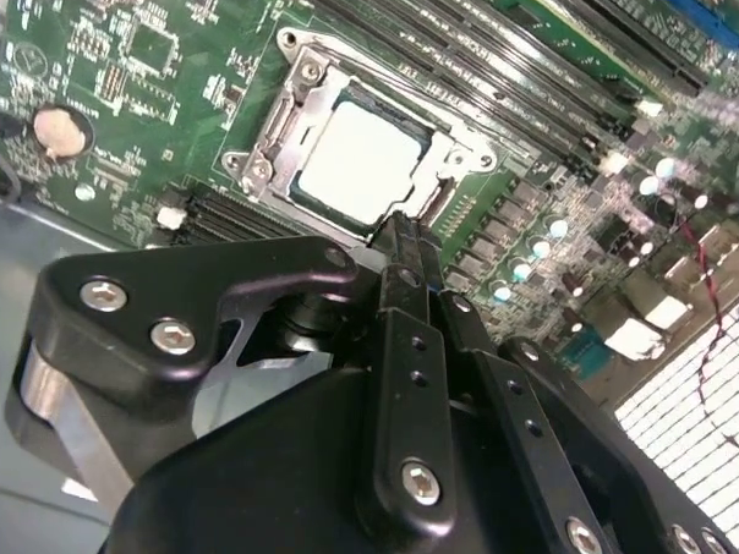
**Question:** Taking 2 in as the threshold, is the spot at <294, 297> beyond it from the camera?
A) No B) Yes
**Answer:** B) Yes

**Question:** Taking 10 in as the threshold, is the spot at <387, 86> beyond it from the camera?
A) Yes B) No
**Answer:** B) No

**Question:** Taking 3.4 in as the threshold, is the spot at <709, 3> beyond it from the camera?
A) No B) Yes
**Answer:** B) Yes

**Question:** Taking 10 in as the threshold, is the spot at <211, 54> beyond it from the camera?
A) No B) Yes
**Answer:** A) No

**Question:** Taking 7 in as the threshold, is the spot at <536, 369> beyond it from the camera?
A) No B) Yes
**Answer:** A) No

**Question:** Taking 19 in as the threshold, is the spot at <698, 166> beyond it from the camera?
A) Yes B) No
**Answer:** B) No

